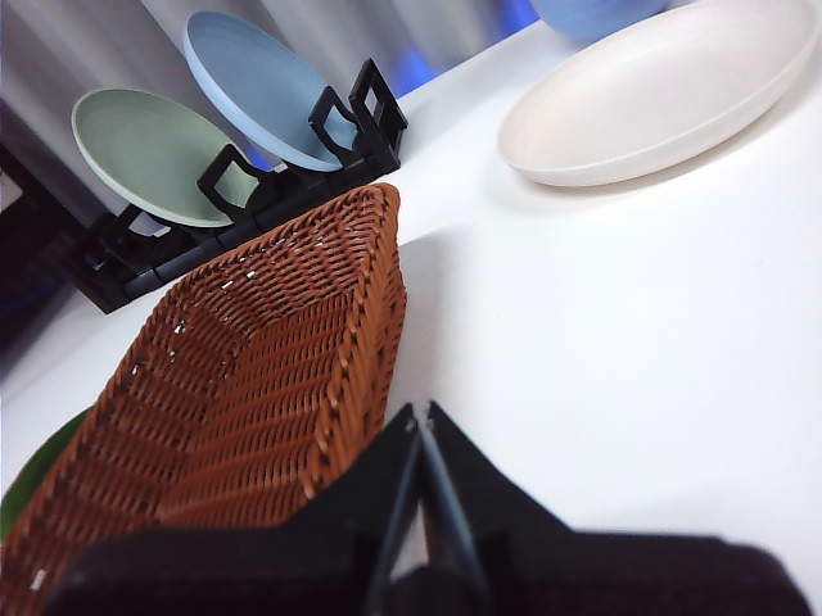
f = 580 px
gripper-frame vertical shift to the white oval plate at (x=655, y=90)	Up 6.6 centimetres.
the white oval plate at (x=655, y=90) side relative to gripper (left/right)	Right.
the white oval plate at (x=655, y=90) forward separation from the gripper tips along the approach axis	32.8 centimetres.
